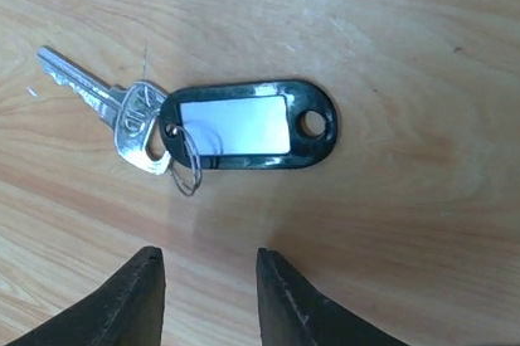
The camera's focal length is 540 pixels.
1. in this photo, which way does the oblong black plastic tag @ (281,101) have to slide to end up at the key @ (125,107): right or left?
Left
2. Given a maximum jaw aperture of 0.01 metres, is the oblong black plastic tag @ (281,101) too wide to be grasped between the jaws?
Yes
